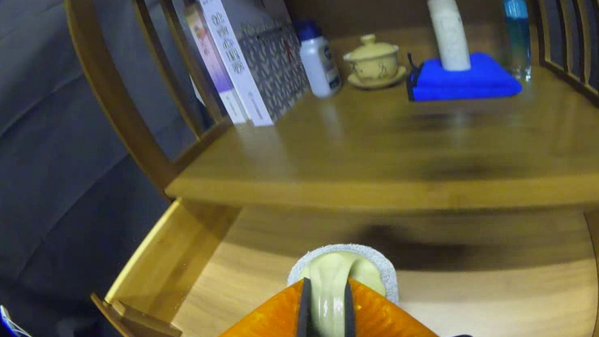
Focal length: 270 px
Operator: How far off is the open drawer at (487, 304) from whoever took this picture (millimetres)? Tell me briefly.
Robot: Roughly 163 millimeters from the viewpoint.
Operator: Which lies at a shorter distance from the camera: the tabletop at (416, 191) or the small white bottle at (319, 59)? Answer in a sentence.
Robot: The tabletop is nearer the lens.
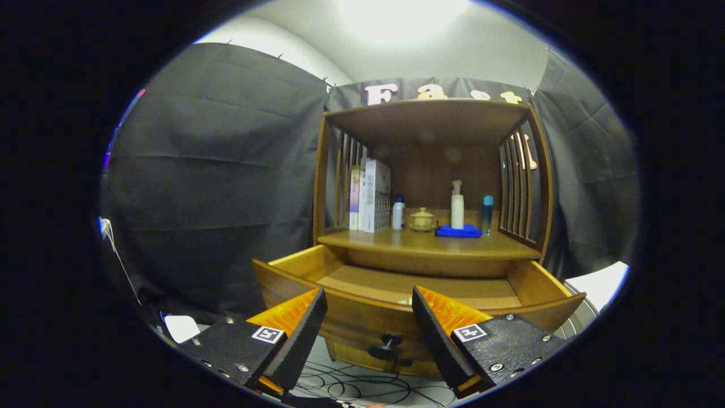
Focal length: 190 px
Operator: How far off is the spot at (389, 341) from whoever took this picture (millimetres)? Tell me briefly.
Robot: Roughly 174 millimeters from the viewpoint.
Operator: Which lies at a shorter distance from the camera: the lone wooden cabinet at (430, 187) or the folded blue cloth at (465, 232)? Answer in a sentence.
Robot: The folded blue cloth is nearer the lens.
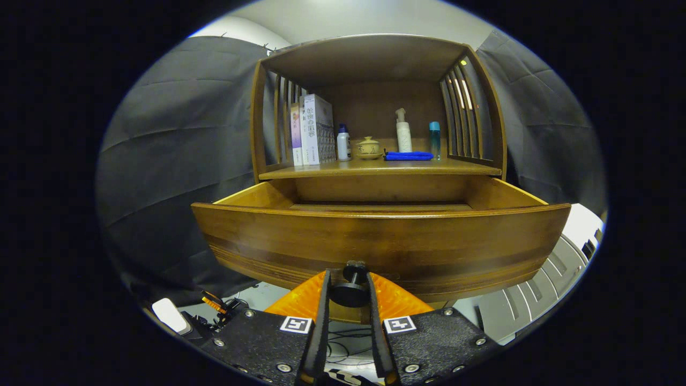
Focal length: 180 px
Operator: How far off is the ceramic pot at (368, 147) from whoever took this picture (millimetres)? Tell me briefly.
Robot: Roughly 508 millimeters from the viewpoint.
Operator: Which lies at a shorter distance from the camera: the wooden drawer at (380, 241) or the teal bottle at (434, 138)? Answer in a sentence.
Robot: The wooden drawer is nearer the lens.
